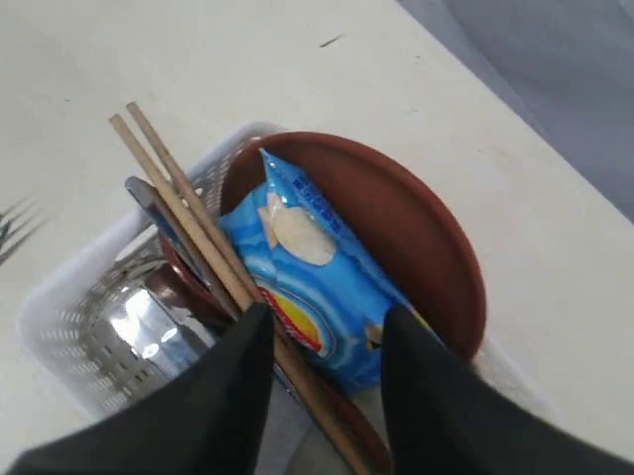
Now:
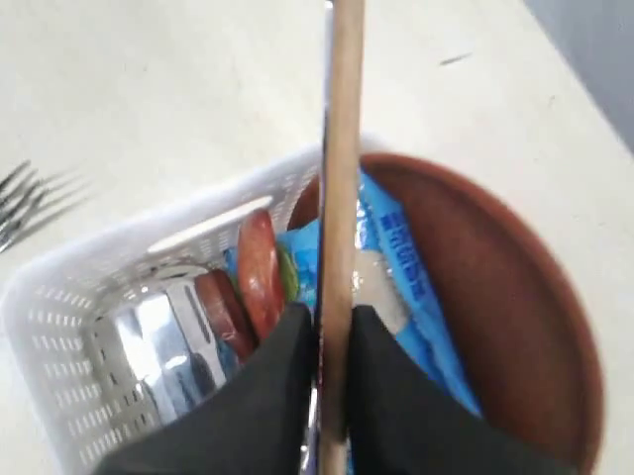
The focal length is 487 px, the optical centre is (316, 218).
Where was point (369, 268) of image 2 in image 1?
[297, 220]
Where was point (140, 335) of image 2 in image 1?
[133, 324]
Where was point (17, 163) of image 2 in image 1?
out of view
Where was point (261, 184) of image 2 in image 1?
[195, 179]
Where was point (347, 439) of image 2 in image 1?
moved
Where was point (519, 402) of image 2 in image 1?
[425, 282]
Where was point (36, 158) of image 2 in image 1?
out of view
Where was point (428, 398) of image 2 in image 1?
on the gripper
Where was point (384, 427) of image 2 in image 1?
on the gripper
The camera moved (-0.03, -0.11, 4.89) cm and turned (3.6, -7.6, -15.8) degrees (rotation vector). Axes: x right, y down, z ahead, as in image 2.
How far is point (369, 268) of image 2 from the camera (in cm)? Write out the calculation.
Match in image 1: (297, 220)
Lens distortion: small
Without the rotation = (297, 220) rotated by (-3.6, 7.6, 15.8) degrees = (357, 254)
Parallax in y = 254 − 268 = -14 px
Pixels from centre = 254 − 218 = 36 px
Depth = (focal length × move down − pixels from centre × move ahead) / parallax = (487 × (-0.11) − 36 × 4.89) / (-14) = (-53.57 − 176.04) / (-14) = -229.61 / (-14) = 16.4 cm
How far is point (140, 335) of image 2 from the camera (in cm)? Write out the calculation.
Match in image 1: (133, 324)
Lens distortion: small
Without the rotation = (133, 324) rotated by (-3.6, 7.6, 15.8) degrees = (176, 307)
Parallax in x = 176 − 140 = 36 px
Pixels from centre = 176 − 316 = -140 px
Depth = (focal length × move right − pixels from centre × move ahead) / parallax = (487 × (-0.03) − (-140) × 4.89) / 36 = (-14.61 − (-684.6)) / 36 = 669.99 / 36 = 18.6 cm
